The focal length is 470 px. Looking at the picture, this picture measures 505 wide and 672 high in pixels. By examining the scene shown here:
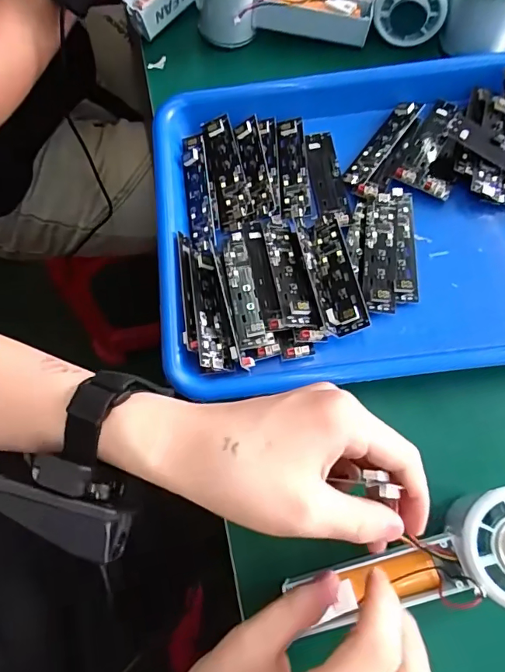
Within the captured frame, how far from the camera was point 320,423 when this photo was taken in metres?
0.215

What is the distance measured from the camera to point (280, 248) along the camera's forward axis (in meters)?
0.340

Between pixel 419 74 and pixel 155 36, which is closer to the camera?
pixel 419 74

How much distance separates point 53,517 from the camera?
22.9 centimetres

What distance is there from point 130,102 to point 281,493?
0.664 metres

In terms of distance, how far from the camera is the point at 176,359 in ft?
0.997

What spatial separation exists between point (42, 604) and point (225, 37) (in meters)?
0.484

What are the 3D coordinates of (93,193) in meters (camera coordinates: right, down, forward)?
(-0.198, -0.178, 0.585)

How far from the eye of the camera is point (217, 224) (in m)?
0.363

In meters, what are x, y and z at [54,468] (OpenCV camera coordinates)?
(-0.098, 0.066, 0.233)

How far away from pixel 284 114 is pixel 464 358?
0.816ft

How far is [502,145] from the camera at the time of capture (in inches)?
13.96

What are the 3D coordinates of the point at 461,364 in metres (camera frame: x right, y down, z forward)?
(0.130, 0.018, 0.292)

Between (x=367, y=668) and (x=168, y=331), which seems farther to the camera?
(x=168, y=331)

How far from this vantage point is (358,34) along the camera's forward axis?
16.17 inches

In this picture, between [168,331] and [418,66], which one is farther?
[418,66]

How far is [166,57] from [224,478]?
39.6 centimetres

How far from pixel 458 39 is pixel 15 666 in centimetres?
57.9

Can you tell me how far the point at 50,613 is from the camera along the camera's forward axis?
0.326 m

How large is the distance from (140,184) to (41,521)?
450 mm

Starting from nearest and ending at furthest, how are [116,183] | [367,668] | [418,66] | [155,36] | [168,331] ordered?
[367,668] < [168,331] < [418,66] < [155,36] < [116,183]

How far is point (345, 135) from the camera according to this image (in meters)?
0.408

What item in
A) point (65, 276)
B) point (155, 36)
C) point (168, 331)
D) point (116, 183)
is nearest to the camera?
point (168, 331)
